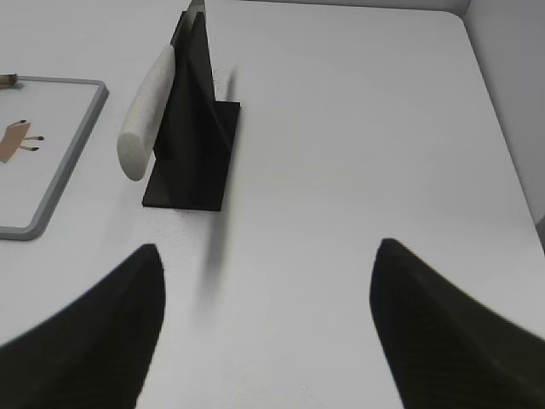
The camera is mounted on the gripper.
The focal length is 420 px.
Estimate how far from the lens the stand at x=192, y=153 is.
0.393 meters

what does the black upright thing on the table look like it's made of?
It looks like thin sheet metal or plastic with a matte black finish.

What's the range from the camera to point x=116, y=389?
0.081 meters

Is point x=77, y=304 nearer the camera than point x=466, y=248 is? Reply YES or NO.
YES

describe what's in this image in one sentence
A white tabletop with a black upright stand holding a pale rounded piece against its left side, a grey-rimmed white board or tray partly in view at the left edge, and two dark blurry gripper fingers at the bottom.

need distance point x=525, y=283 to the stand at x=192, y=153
0.318 meters

